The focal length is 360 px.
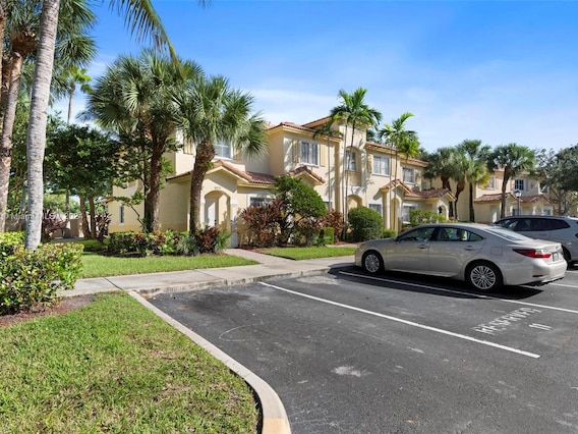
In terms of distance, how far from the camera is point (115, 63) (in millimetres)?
13650

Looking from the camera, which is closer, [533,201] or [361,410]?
[361,410]

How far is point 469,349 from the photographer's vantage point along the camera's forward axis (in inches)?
190

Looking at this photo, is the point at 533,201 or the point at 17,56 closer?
the point at 17,56

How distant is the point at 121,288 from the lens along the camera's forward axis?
25.8 ft

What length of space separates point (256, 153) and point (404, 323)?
416 inches

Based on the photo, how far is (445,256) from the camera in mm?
8942

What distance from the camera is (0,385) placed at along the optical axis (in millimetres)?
3301

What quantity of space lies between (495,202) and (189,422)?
125 ft

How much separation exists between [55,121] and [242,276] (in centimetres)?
1213

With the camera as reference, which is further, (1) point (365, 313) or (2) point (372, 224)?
(2) point (372, 224)

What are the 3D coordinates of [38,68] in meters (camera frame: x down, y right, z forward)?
(-2.62, -4.45, 6.30)

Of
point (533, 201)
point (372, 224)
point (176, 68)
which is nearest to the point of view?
point (176, 68)

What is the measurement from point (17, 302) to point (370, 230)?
1845cm

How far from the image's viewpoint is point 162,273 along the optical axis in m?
10.1

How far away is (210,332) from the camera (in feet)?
17.9

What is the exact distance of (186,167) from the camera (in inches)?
705

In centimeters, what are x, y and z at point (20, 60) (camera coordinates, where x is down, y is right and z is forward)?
(-522, -896, 1185)

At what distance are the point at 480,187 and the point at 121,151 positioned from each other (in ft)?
112

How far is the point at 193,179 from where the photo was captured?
14.3 metres

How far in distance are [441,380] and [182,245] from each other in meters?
11.4

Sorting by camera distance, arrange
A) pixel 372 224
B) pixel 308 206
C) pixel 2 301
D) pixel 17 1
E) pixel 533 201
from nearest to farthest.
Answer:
pixel 2 301, pixel 17 1, pixel 308 206, pixel 372 224, pixel 533 201

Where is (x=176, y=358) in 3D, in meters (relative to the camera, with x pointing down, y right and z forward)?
(1.60, -1.28, 4.07)
